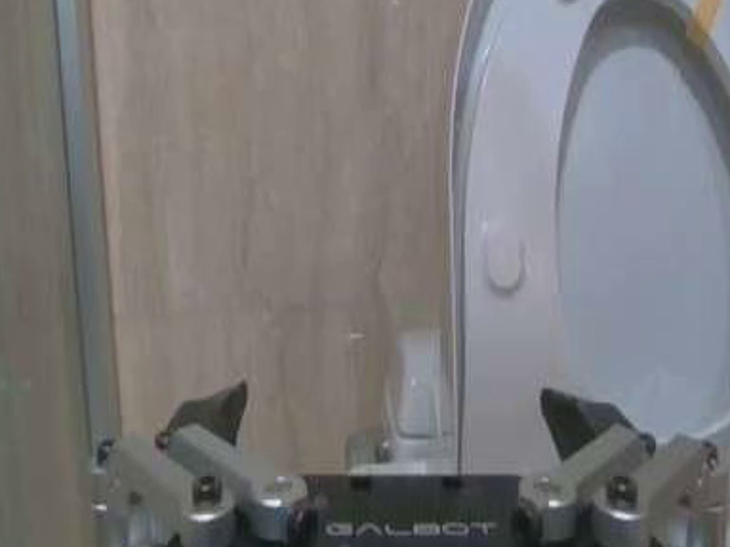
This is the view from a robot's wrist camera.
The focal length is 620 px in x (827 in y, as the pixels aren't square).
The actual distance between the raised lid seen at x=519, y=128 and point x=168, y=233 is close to 19 inches.
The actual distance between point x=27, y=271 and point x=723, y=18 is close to 30 inches.
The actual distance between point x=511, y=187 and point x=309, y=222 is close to 14 inches.
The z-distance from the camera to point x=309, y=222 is 32 inches.
